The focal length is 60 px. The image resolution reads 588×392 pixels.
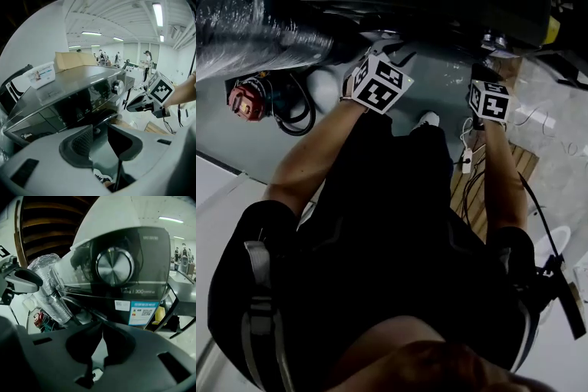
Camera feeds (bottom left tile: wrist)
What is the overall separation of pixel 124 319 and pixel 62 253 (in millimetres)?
2044

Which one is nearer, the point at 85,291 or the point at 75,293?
the point at 85,291

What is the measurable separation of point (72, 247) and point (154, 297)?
0.51m

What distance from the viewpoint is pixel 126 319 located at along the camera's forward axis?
0.520 feet

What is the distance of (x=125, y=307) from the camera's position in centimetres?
13.4

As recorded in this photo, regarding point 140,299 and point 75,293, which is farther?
point 75,293

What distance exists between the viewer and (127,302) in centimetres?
12.4

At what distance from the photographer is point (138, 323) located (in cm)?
15.2

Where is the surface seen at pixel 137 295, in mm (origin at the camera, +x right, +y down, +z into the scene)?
(81, 4, 103)

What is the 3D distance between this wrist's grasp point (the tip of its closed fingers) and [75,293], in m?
0.13

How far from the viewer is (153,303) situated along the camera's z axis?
94 millimetres

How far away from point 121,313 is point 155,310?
92 mm

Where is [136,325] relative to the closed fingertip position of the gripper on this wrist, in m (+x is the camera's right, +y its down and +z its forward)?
(0.129, 0.056, 0.051)

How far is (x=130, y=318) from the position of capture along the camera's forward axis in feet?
0.49

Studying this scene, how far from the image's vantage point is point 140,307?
0.378 feet

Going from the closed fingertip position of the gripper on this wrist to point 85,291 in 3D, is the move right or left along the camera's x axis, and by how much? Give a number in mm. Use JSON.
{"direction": "left", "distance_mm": 37}

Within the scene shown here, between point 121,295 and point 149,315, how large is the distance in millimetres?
102

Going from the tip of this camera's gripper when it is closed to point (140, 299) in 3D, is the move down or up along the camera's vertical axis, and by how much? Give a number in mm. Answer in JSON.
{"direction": "up", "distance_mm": 41}

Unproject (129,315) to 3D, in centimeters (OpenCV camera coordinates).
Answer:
(8.8, 6.2, 14.4)

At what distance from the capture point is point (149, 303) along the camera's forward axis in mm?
99

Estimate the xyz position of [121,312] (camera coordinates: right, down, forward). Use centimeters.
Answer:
(6.7, 5.3, 15.0)

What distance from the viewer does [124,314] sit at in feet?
0.49

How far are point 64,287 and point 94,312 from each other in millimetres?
157
